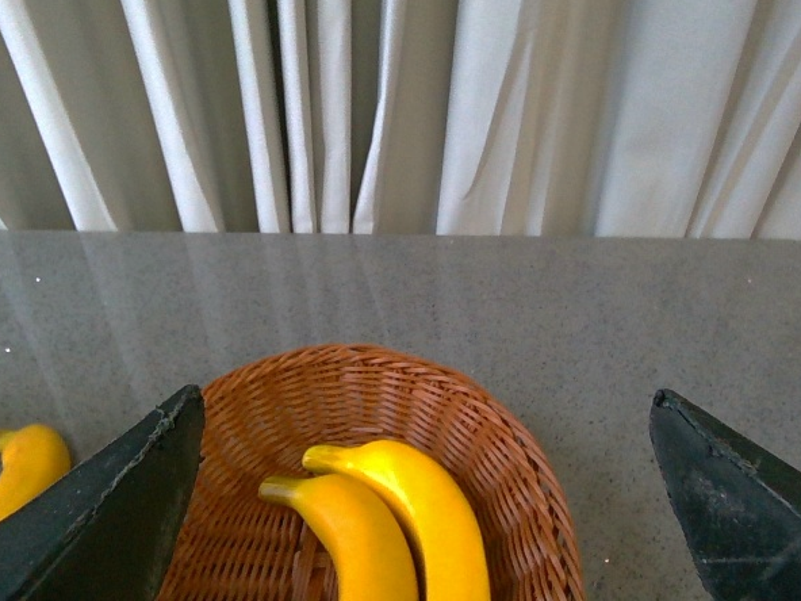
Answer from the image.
Which side edge of the image, left or right, would the wicker basket seen at (242, 547) reach first if pushed sideways along the shortest route out? Format: JSON
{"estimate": "left"}
To push the wicker basket seen at (242, 547) off the nearer of the photo's left and right edges, which side of it do I poke, right or left? Format: JSON
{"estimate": "right"}
